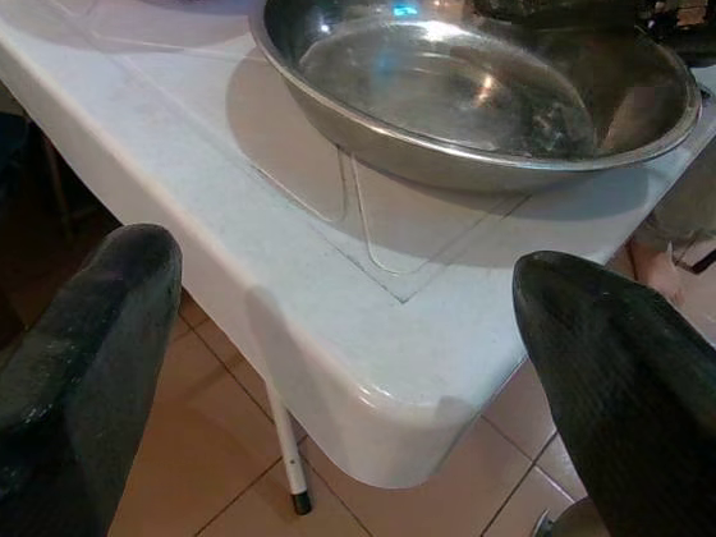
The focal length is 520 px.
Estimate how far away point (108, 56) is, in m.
0.22
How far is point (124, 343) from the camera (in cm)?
7.1
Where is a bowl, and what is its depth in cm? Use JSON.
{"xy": [444, 96], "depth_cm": 23.5}
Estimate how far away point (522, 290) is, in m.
0.10
